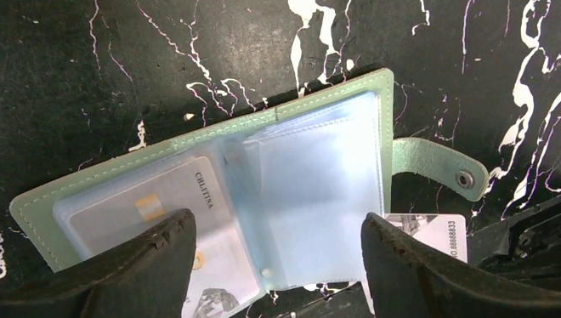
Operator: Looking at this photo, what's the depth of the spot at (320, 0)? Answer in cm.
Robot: 14.3
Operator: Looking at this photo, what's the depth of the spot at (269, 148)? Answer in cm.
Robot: 15.2
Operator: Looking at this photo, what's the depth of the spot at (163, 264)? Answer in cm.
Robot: 11.2
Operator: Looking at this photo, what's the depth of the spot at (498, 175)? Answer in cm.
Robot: 24.9
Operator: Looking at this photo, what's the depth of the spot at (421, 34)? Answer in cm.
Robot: 17.0
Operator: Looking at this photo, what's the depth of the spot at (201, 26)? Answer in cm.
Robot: 12.9
